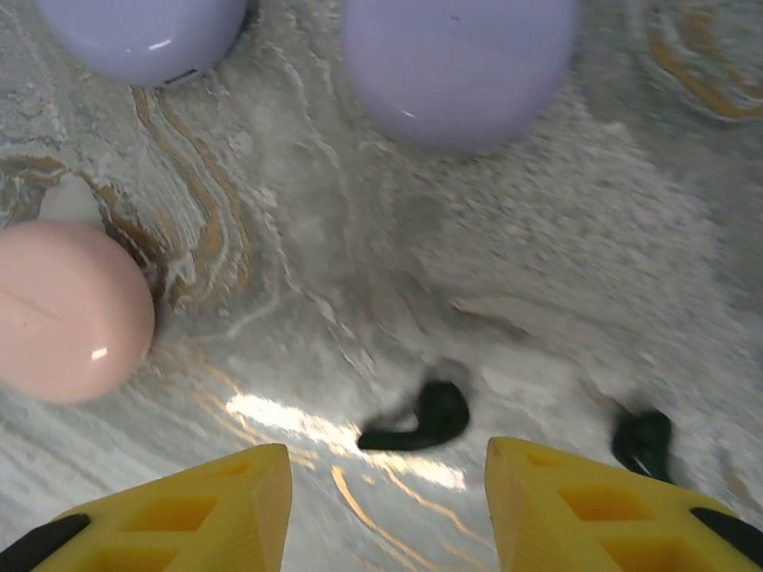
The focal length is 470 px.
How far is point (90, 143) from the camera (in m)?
0.126
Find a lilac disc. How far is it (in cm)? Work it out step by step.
Position in the image: (454, 76)
Opposite edges: (349, 76), (564, 76)
Apparent size = 564 - 349 = 215 px
Actual size ~ 4.5 cm
Distance = focal length * actual size / apparent size = 470 * 4.5 / 215 = 9.8 cm
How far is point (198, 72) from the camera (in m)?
0.110
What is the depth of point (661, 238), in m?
0.113
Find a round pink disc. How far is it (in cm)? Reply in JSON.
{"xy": [75, 294], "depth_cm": 11.2}
